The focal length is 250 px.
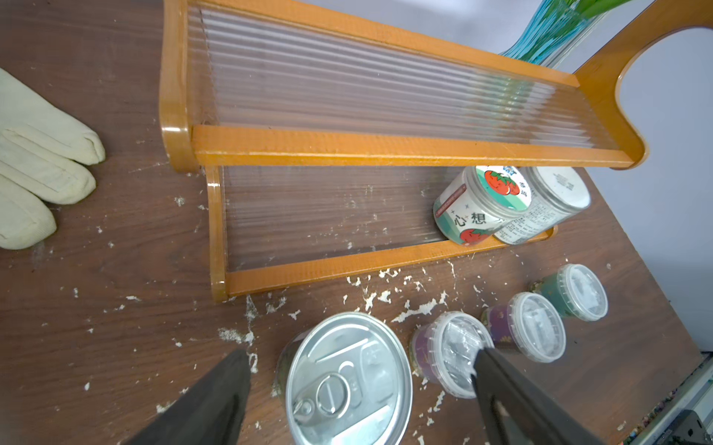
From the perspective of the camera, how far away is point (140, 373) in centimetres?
20.0

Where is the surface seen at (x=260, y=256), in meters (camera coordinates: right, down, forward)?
(-0.105, 0.037, 0.264)

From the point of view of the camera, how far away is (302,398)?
13.2cm

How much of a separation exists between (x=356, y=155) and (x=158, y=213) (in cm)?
22.1

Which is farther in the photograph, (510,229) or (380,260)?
(510,229)

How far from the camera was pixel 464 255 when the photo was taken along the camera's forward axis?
36.5 centimetres

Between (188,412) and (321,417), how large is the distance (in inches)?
3.50

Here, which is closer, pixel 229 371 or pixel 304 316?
pixel 229 371

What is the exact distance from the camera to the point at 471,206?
29.3 cm

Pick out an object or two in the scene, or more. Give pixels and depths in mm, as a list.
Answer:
- green-labelled tin (348, 381): 143 mm

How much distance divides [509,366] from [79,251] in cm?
32.3

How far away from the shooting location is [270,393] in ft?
0.731

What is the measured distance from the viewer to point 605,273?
467mm

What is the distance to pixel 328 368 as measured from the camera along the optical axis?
0.142 m

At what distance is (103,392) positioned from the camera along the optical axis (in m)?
0.189

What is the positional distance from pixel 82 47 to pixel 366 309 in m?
0.436

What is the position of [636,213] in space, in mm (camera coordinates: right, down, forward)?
(629, -13, 567)

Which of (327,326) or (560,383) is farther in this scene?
(560,383)
